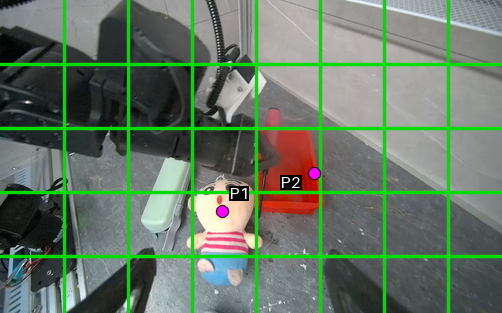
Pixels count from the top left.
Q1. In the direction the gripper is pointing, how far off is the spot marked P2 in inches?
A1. ~10.2 inches

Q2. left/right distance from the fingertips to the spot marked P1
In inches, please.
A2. Left: 1.2 inches

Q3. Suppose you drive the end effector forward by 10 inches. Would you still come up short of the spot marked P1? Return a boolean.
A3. False

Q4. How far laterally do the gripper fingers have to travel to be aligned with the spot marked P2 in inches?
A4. Right: 6.4 inches

